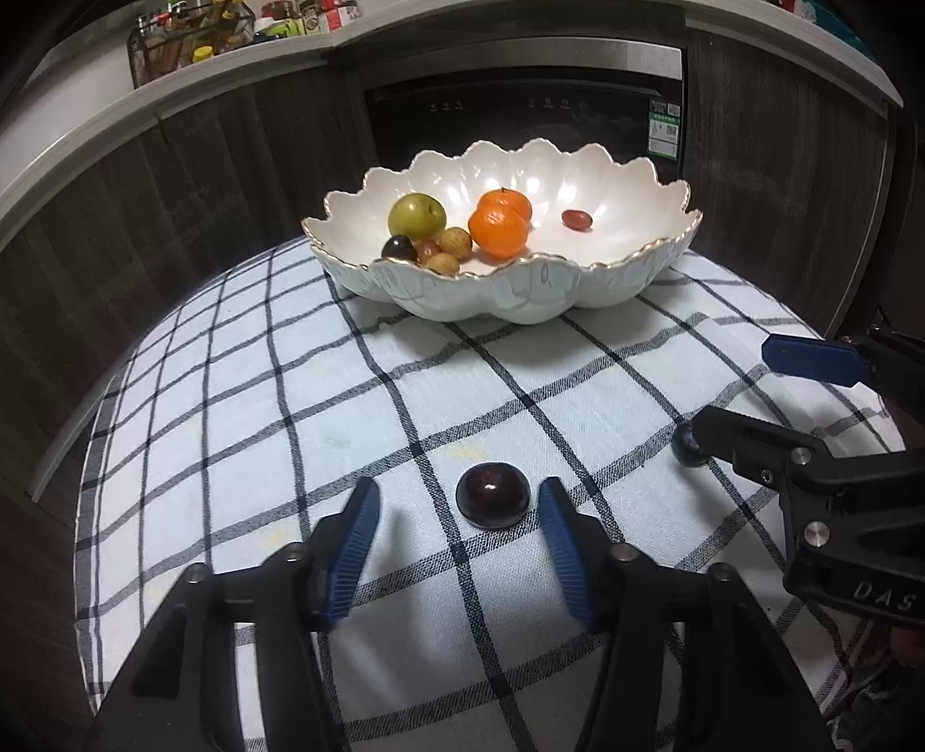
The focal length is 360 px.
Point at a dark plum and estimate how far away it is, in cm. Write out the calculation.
Position in the image: (492, 496)
Edge pixels: (455, 496), (530, 496)
Span in the image = 530 − 455 = 75 px
True span ≈ 2.8 cm
Distance = focal length × true span ÷ span in the image = 360 × 2.8 ÷ 75 = 13.4 cm
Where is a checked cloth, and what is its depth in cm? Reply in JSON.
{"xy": [243, 405], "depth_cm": 19.9}
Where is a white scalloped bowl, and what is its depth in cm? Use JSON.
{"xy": [520, 295], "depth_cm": 15.3}
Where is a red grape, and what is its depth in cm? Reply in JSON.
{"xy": [576, 218], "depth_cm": 26.8}
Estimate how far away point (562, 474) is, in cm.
14.6
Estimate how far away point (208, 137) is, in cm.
36.1
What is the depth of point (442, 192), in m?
0.317
